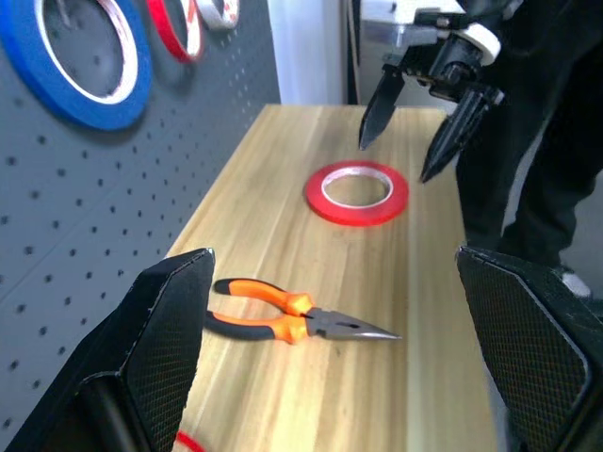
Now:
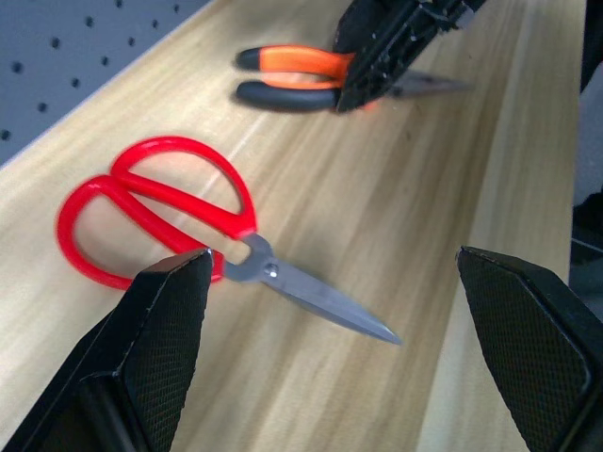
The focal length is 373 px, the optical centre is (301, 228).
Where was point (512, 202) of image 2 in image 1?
[436, 392]
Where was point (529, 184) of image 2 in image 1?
[446, 365]
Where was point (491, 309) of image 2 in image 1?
on the gripper
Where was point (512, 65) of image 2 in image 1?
[408, 243]
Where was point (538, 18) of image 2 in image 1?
[419, 188]
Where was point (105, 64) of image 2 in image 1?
hidden
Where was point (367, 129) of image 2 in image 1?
[302, 359]
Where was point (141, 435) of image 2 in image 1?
on the gripper
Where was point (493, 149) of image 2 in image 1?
[409, 339]
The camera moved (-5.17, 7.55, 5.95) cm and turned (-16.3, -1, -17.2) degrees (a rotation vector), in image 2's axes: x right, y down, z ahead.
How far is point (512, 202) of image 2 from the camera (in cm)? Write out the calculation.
In image 1: (436, 392)
Lens distortion: small
Corrected for the turn = (436, 392) rotated by (16.3, 1, 17.2) degrees = (396, 308)
Shift in x = 396 − 512 = -116 px
Pixels from centre = 396 − 301 = 95 px
Depth = (focal length × move right − pixels from centre × move ahead) / shift = (373 × (-5.17) − 95 × 5.95) / (-116) = (-1928.41 − 565.25) / (-116) = -2493.66 / (-116) = 21.5 cm
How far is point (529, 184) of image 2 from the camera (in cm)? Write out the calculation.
In image 1: (446, 365)
Lens distortion: small
Corrected for the turn = (446, 365) rotated by (16.3, 1, 17.2) degrees = (414, 290)
Shift in x = 414 − 529 = -115 px
Pixels from centre = 414 − 301 = 113 px
Depth = (focal length × move right − pixels from centre × move ahead) / shift = (373 × (-5.17) − 113 × 5.95) / (-115) = (-1928.41 − 672.35) / (-115) = -2600.76 / (-115) = 22.6 cm
